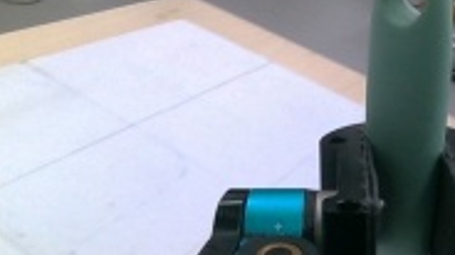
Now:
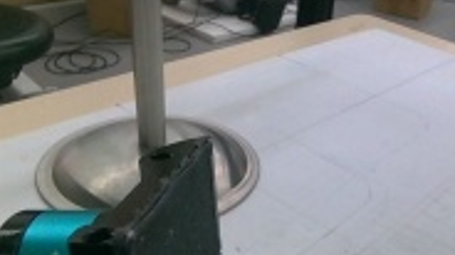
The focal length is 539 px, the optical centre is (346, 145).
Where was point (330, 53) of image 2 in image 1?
[98, 57]
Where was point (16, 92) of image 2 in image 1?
out of view
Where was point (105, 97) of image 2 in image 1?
out of view
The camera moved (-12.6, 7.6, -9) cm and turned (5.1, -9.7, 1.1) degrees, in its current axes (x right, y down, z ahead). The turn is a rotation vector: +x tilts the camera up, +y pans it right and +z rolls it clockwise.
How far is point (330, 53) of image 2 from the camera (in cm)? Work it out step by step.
Same point in image 1: (98, 57)
Lens distortion: small
Without the rotation = (98, 57) rotated by (-5.1, 9.7, -1.1) degrees = (202, 113)
Disparity in x = 202 - 330 = -128 px
Pixels from centre = 202 - 346 = -144 px
Depth = (focal length × move right - pixels from centre × move ahead) / disparity = (539 × (-12.6) - (-144) × (-9)) / (-128) = (-6791.4 - 1296) / (-128) = -8087.4 / (-128) = 63.2 cm
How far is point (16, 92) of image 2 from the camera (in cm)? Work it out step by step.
Same point in image 1: out of view, so can't triangulate
Estimated depth ≈ 161.9 cm
